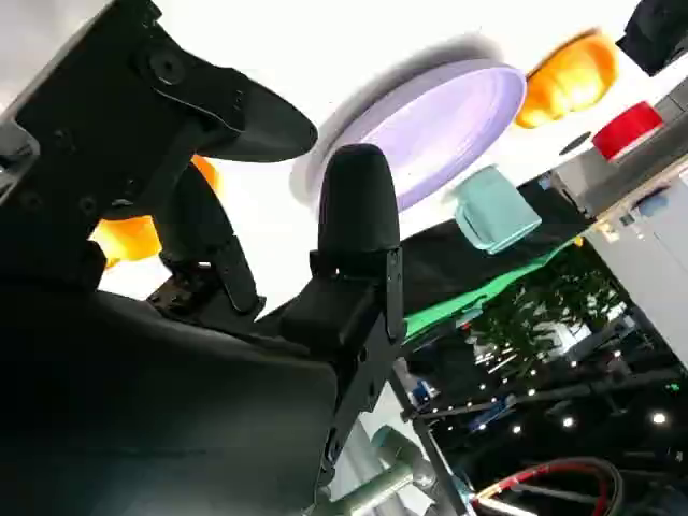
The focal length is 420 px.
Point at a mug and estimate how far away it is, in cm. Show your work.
Pixel: (496, 211)
Endpoints: (462, 234), (517, 190)
Size in pixels = √((517 - 462)² + (234 - 190)²) = 70 px
Real size ≈ 8.8 cm
Distance from the camera = focal length × real size / size in pixels = 420 × 8.8 / 70 = 52.8 cm
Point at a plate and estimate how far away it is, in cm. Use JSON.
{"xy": [441, 118], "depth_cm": 34.2}
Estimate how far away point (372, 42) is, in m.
0.225
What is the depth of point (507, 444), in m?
4.664
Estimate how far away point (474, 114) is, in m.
0.359
